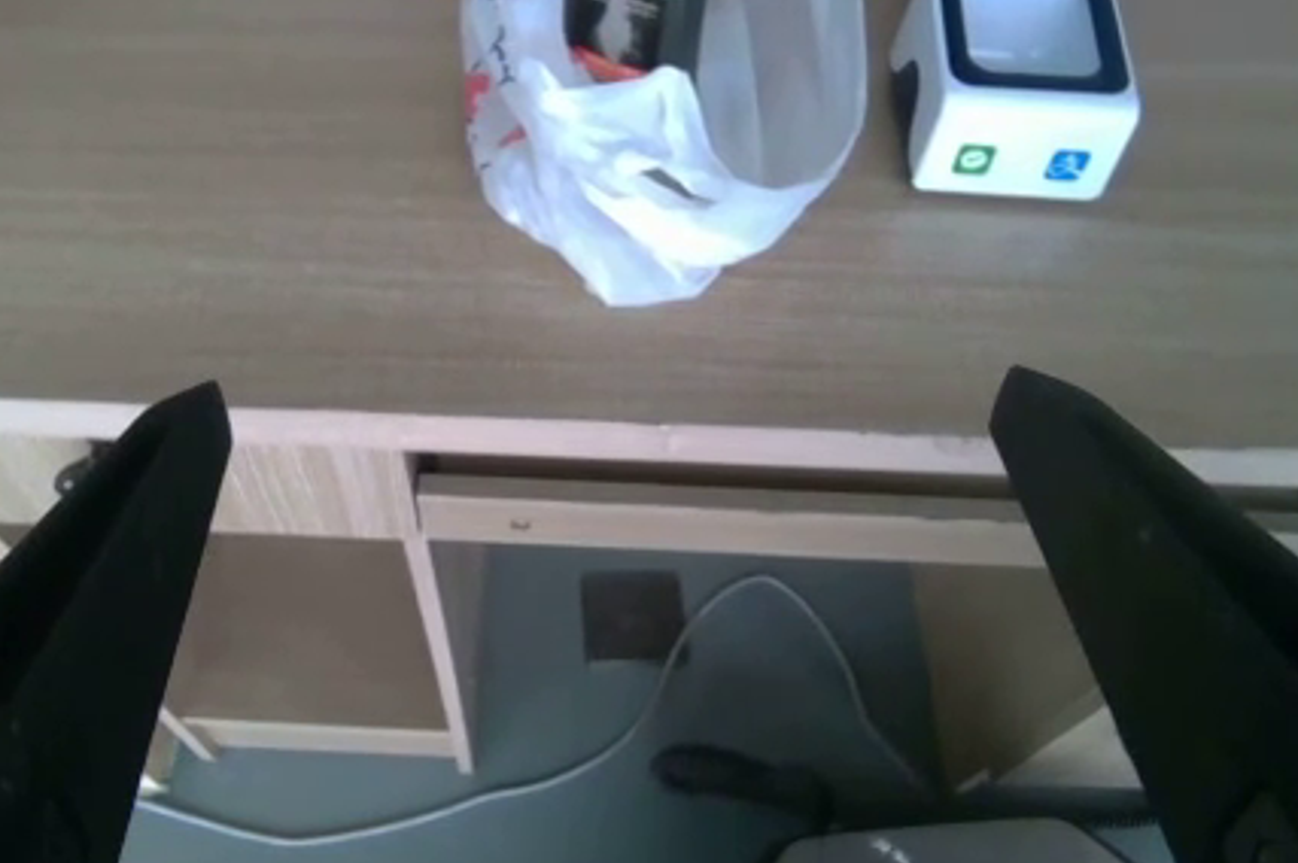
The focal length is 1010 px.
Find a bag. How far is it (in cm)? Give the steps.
Pixel: (761, 135)
Opposite edges: (466, 97), (864, 97)
Size in the image = 864 − 466 = 398 px
Actual size ≈ 19.7 cm
Distance from the camera = focal length × actual size ÷ size in the image = 1010 × 19.7 ÷ 398 = 50.0 cm
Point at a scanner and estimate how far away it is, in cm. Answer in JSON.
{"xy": [1013, 74], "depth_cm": 47.7}
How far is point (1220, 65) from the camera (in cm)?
57.9
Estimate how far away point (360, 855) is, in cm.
101.4
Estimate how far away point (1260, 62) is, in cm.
58.1
